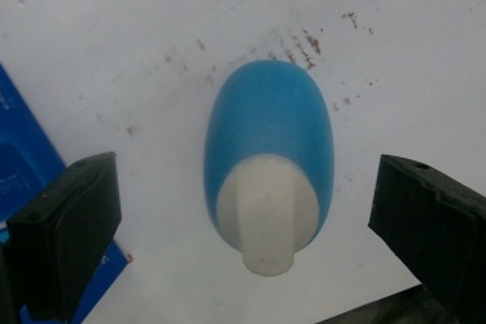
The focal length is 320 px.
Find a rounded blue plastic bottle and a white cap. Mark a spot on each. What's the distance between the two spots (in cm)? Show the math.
Rounded blue plastic bottle: pixel (270, 143), depth ≈ 11.4 cm
White cap: pixel (267, 203), depth ≈ 9.6 cm
Difference across the image ≈ 1.9 cm
Depth difference = 11.4 - 9.6 = 1.8 cm
Straight-line distance = √(difference across the image² + depth difference²) = √(1.9² + 1.8²) = 2.6 cm
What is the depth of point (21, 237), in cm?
6.3
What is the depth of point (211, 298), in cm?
33.0
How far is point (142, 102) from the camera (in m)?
0.296
